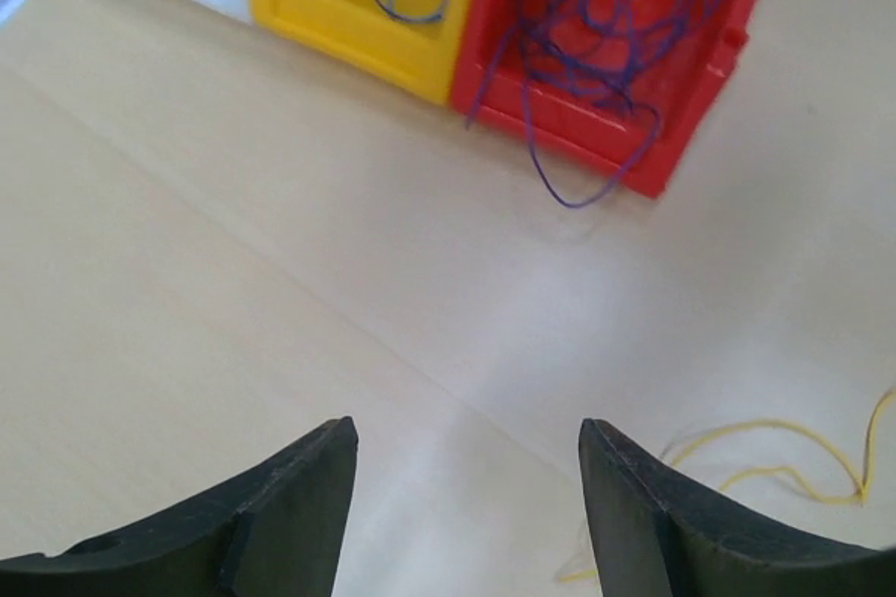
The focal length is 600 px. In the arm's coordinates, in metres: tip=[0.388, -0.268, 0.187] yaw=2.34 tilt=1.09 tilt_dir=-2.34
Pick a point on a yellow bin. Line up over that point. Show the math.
Yellow bin: at (339, 22)
Where the gripper would land: (498, 457)
Error right in the image ≈ -0.078 m
Error up in the image ≈ 0.219 m
Image right, in the arm's axes = (cos(yaw), sin(yaw)) = (cos(2.34), sin(2.34)) = (-0.696, 0.718)
Image up, in the arm's axes = (-sin(yaw), cos(yaw)) = (-0.718, -0.696)
Move = error right · image right + error up · image up = -0.078 · (-0.696, 0.718) + 0.219 · (-0.718, -0.696) = (-0.103, -0.208) m
Target = tip + move = (0.388, -0.268) + (-0.103, -0.208) = (0.285, -0.476) m
Length of the move = √((-0.103)² + (-0.208)²) = 0.232 m
Lined up before the move (within 0.02 m)? 0.232 ≥ 0.02, so no
